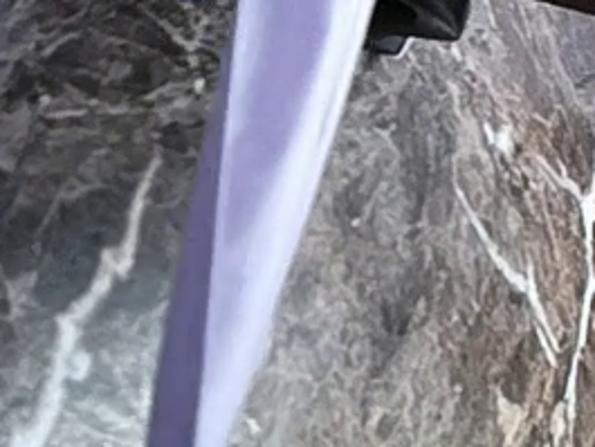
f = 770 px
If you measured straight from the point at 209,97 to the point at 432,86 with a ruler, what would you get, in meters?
0.082 m
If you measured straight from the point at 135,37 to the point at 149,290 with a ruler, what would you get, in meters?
0.043 m
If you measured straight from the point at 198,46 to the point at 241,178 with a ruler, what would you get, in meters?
0.082 m
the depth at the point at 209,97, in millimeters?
136 mm
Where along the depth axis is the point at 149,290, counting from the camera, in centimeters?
11.7 cm
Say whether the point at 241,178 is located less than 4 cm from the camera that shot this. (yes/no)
no
